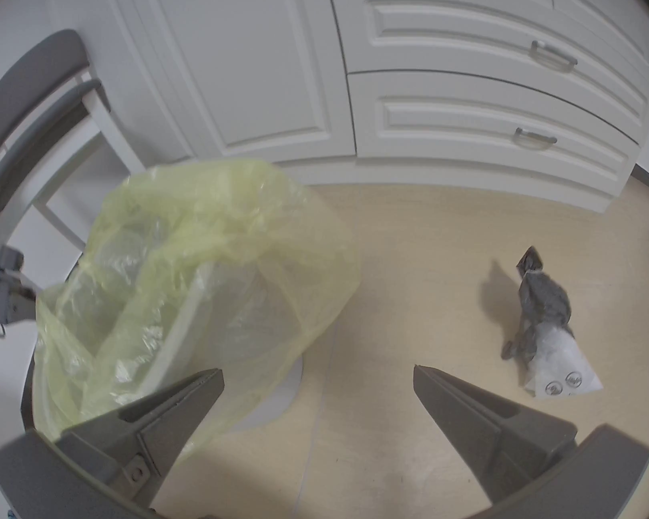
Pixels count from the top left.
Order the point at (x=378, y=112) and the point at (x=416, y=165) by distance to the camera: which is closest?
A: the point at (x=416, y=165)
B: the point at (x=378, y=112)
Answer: B
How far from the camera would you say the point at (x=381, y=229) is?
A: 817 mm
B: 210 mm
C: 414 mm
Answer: C
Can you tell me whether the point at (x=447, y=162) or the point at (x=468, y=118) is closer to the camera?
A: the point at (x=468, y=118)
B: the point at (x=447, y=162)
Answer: A
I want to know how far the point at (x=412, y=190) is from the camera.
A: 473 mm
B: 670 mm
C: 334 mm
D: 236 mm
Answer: A
